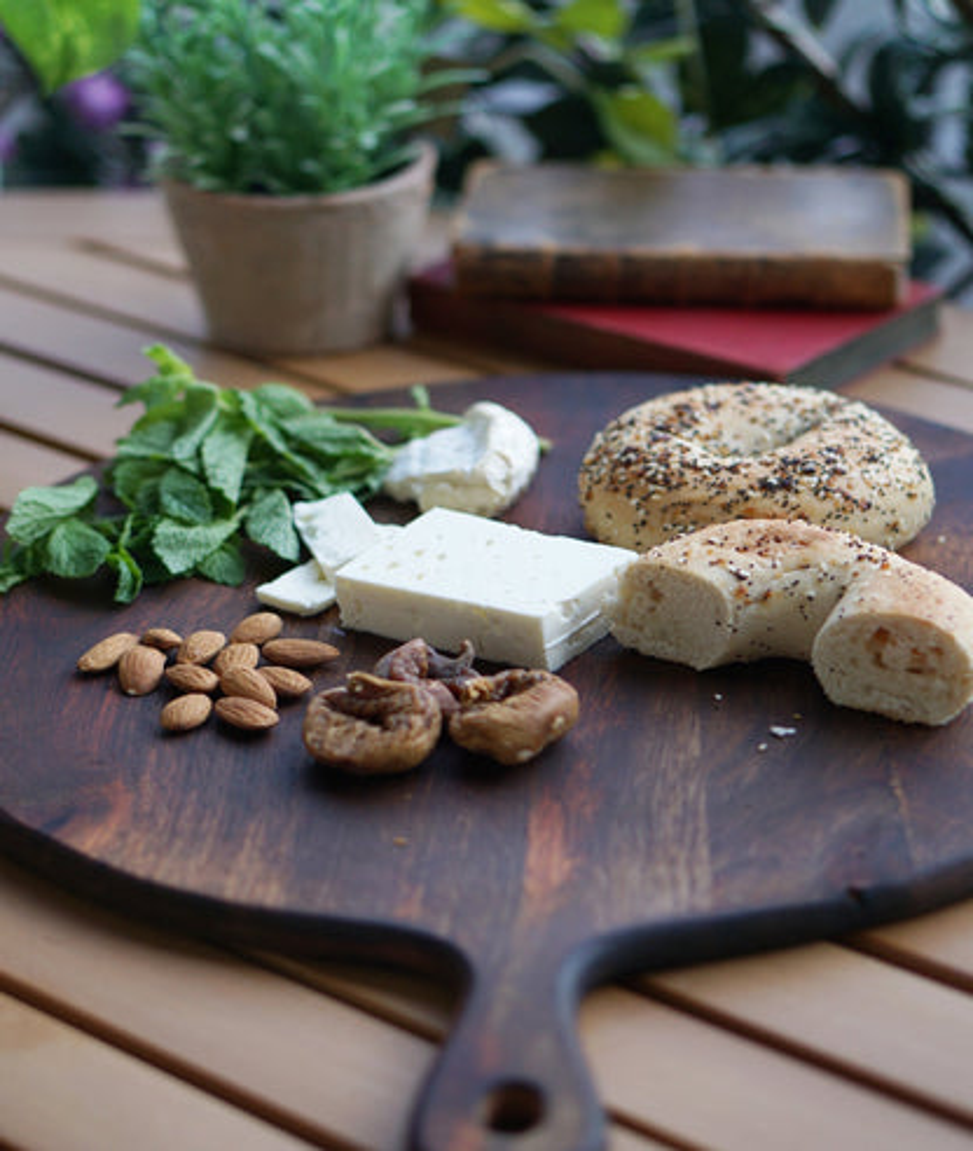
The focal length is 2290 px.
(1) Can u tell how long the crumbled cheese at <468, 464> is
Round it.
Solution: 5 centimetres
(2) What distance is the white feta cheese block at <485, 588> from the camera at? Round it.
Solution: 65 centimetres
(3) The everything bagel at <751, 464> — real length? Round it.
Solution: 10 centimetres
(4) how far away is the crumbled cheese at <468, 464> from the camera in this shot
Round it.
Solution: 72 centimetres
